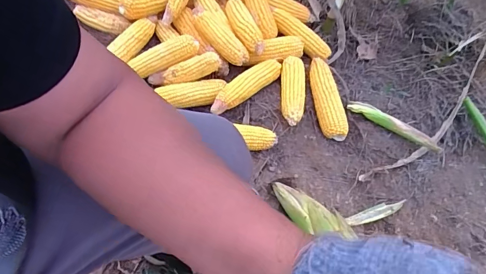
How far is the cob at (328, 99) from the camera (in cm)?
87.7
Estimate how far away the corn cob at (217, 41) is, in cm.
90.6
